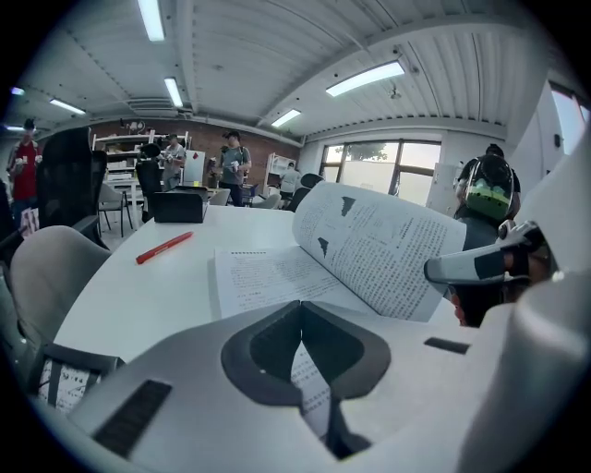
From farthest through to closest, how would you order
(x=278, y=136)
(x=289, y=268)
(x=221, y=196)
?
(x=278, y=136) → (x=221, y=196) → (x=289, y=268)

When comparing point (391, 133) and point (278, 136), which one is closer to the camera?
point (391, 133)

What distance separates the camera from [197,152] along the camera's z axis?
2819 millimetres

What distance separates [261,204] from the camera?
1.557 m

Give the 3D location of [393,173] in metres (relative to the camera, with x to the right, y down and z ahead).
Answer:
(2.130, -1.342, 2.590)

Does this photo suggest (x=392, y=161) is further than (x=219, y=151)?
No

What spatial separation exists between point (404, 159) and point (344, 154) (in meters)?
1.733

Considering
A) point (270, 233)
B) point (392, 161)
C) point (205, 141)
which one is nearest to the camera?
point (270, 233)

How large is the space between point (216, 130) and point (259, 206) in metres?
3.594

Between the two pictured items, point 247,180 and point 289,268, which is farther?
point 247,180

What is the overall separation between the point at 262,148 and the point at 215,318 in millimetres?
4935

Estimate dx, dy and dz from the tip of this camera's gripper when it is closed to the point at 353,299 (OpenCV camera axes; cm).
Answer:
(6.9, 3.9, 6.6)

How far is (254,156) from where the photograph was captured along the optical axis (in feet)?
13.053

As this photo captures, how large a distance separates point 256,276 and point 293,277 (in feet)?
0.178

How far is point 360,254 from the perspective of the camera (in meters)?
0.179

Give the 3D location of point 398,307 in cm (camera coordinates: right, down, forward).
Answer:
(11.2, 8.2, 12.4)

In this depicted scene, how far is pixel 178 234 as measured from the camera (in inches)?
10.25

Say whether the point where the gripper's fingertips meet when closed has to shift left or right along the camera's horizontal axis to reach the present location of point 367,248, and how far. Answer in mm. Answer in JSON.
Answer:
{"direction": "right", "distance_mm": 86}

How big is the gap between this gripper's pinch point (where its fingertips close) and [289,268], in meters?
0.117

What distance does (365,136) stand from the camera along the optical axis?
9.309 feet

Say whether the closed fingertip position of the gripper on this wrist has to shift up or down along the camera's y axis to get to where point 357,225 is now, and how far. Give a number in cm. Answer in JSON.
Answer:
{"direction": "up", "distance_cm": 6.5}

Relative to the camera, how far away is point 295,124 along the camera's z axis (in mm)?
3590

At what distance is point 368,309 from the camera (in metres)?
0.159

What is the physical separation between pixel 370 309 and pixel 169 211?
484 mm

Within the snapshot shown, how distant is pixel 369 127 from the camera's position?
8.318ft

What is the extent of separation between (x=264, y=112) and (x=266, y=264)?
432.3 centimetres

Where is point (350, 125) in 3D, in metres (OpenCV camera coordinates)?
(1.371, -2.824, 2.957)
